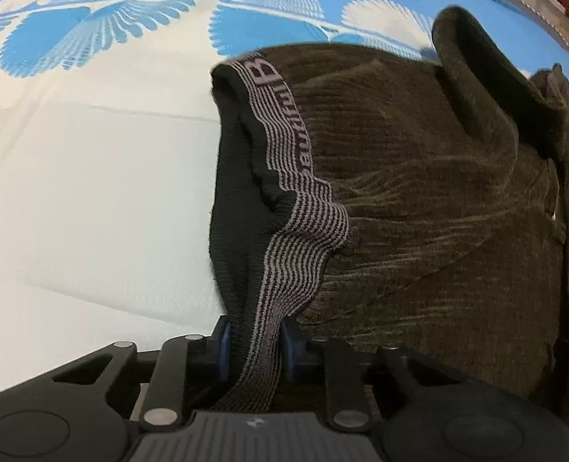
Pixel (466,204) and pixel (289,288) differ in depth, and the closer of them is pixel (289,288).
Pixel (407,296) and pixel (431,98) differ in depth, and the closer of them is pixel (407,296).
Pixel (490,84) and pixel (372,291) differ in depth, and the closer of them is pixel (372,291).
